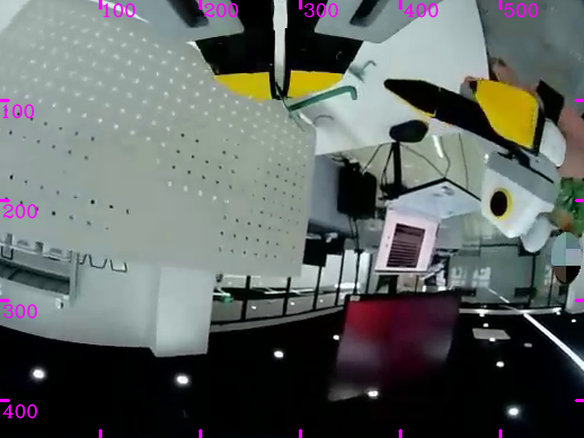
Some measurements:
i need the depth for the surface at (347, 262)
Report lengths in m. 6.00 meters
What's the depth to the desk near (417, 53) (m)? 0.28 meters
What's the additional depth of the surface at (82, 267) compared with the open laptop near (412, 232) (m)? 0.91 meters
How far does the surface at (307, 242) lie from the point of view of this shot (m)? 2.98 meters
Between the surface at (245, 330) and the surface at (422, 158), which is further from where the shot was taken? the surface at (245, 330)
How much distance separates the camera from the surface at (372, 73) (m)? 0.35 meters
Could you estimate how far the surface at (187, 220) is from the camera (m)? 0.32 meters
